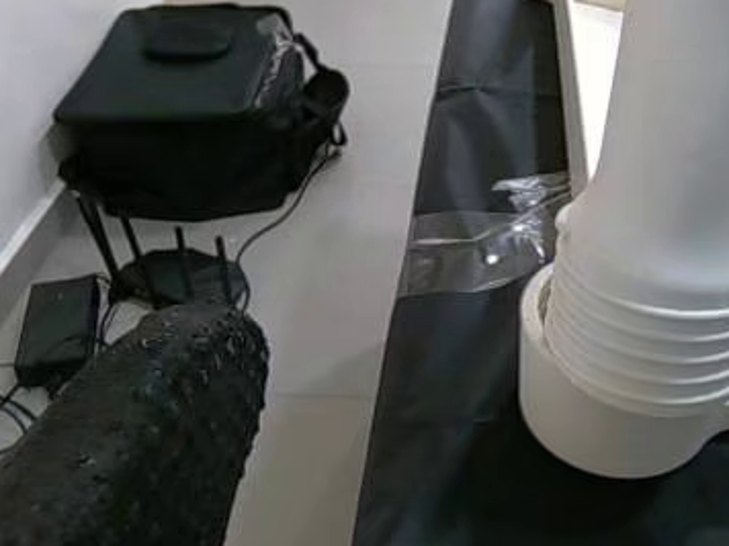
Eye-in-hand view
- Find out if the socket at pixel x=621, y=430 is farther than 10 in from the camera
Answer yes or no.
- No
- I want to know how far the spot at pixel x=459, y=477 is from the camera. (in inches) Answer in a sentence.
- Along the camera's viewing axis, the spot at pixel x=459, y=477 is 8.5 in out.
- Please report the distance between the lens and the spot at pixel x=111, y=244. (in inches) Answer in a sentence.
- The spot at pixel x=111, y=244 appears at a camera distance of 53.5 in.
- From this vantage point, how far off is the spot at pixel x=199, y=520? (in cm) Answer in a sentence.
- The depth of the spot at pixel x=199, y=520 is 8.2 cm.
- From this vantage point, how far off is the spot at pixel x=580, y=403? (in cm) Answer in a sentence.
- Looking through the camera, the spot at pixel x=580, y=403 is about 19.7 cm away.
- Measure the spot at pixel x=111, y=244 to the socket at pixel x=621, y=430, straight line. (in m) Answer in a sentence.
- A string stretched from the spot at pixel x=111, y=244 to the socket at pixel x=621, y=430 would measure 1.254 m.
